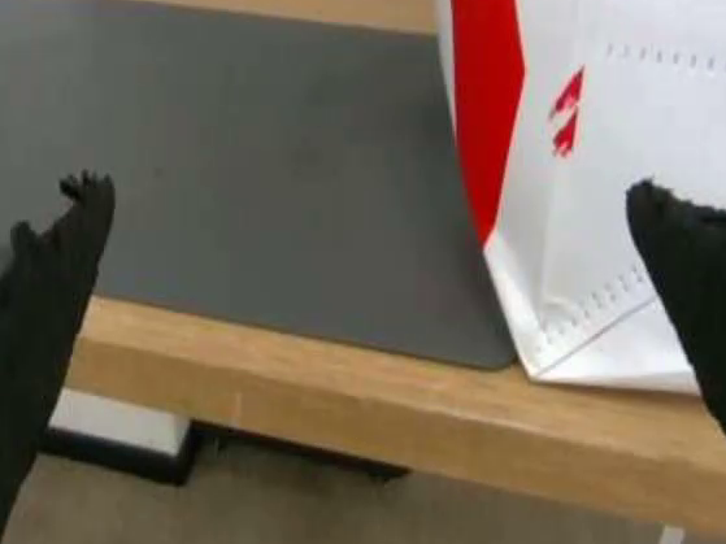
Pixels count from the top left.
Input: By how much does the camera's distance to the spot at pixel (359, 361) exceed its distance to the spot at pixel (646, 133)?
[A] 2.8 cm
[B] 4.2 cm
[C] 1.9 cm
Output: B
Input: how far behind the spot at pixel (647, 212), depth-wise, is the spot at pixel (188, 183)?
[A] 23.2 cm
[B] 46.4 cm
[C] 32.8 cm
[D] 65.5 cm
Output: A
Input: Find out if the spot at pixel (475, 255) is farther than 20 cm from the camera
[A] No
[B] Yes
Output: B
Input: Could you figure out which of the spot at pixel (700, 100) and the spot at pixel (327, 287) is farther away?
[A] the spot at pixel (700, 100)
[B] the spot at pixel (327, 287)
Output: B
Input: distance the spot at pixel (700, 100) and the spot at pixel (359, 361)
[A] 119.2 cm
[B] 58.3 cm
[C] 13.9 cm
[D] 28.5 cm
Output: C
Input: Distance between the spot at pixel (475, 255) and the spot at pixel (646, 133) please
[A] 11.2 cm
[B] 6.2 cm
Output: A
